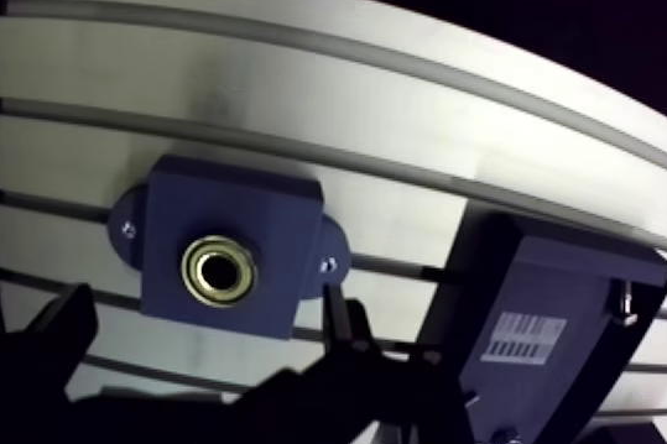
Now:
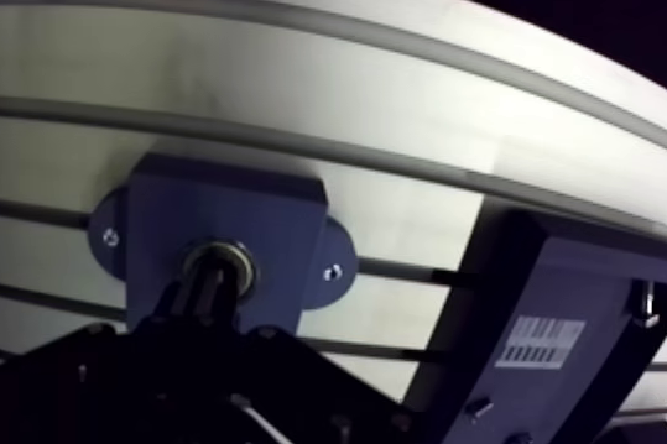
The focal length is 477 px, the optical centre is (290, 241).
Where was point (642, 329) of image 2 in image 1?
[621, 328]
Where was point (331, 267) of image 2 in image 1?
[327, 261]
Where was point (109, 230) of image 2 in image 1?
[128, 223]
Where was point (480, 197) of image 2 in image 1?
[464, 200]
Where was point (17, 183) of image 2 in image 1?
[45, 180]
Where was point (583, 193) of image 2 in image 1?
[561, 198]
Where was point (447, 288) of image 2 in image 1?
[434, 284]
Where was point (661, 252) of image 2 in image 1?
[635, 253]
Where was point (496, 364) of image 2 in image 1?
[482, 358]
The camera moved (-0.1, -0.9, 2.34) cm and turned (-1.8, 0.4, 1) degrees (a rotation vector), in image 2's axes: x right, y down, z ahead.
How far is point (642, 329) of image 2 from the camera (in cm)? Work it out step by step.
Match in image 1: (621, 328)
Lens distortion: too large to triangulate
Estimated depth ≈ 22.3 cm
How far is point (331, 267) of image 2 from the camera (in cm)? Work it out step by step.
Match in image 1: (327, 261)
Lens distortion: small
Without the rotation = (327, 261) rotated by (1.8, -0.4, -1) degrees = (324, 245)
Shift in y = 245 - 267 = -22 px
Pixels from centre = 245 - 241 = 4 px
Depth = (focal length * move down - pixels from centre * move ahead) / shift = (477 * (-0.9) - 4 * 2.34) / (-22) = (-429.3 - 9.36) / (-22) = -438.66 / (-22) = 19.9 cm
